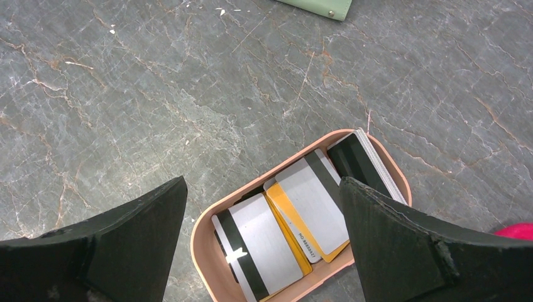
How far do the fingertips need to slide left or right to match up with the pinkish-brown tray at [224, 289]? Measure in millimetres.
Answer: Seen from the wrist camera, the pinkish-brown tray at [224, 289] is offset from the fingertips by 33 mm to the left.
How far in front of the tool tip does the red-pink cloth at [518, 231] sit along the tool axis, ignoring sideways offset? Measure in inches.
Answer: Along where the gripper points, the separation between its tips and the red-pink cloth at [518, 231] is 0.8 in.
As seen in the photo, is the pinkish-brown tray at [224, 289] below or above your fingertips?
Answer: The pinkish-brown tray at [224, 289] appears below the fingertips in the photo.
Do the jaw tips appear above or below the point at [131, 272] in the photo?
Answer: In the photo, the jaw tips are above the point at [131, 272].
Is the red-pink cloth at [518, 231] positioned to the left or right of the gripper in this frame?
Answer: Aligning the TCP with the red-pink cloth at [518, 231] requires a shift to the right.
